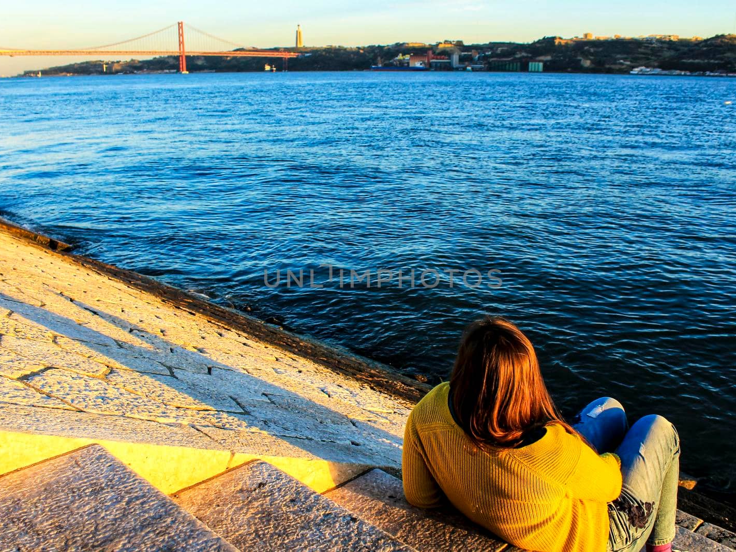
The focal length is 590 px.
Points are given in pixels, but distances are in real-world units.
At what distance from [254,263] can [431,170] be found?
10135 mm

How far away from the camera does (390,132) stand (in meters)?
30.3

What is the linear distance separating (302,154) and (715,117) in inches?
1060

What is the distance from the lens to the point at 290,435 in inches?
133

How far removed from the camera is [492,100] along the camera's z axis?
53.8m

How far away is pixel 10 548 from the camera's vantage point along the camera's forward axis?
1855mm

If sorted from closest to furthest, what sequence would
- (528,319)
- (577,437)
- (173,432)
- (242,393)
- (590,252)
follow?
1. (577,437)
2. (173,432)
3. (242,393)
4. (528,319)
5. (590,252)

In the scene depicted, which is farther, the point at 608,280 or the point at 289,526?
the point at 608,280

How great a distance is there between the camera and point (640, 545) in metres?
2.47

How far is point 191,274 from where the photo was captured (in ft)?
34.1

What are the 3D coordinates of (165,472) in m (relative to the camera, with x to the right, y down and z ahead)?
(-0.85, 0.82, 2.50)

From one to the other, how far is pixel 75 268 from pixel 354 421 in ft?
21.0

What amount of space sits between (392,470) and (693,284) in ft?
25.3

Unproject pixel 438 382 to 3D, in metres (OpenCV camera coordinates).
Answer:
(0.78, 1.18, 6.55)

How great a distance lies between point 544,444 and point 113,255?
35.8 ft

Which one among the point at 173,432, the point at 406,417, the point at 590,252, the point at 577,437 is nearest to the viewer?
the point at 577,437

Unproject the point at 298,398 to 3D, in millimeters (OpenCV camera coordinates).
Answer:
(-529, 937, 4529)

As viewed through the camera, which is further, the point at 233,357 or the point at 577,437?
the point at 233,357

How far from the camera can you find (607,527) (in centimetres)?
226

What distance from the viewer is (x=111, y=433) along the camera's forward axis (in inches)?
102

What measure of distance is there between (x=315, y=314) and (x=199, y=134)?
24921 mm

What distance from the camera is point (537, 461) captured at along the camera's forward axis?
2.13 metres

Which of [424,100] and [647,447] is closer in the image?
[647,447]
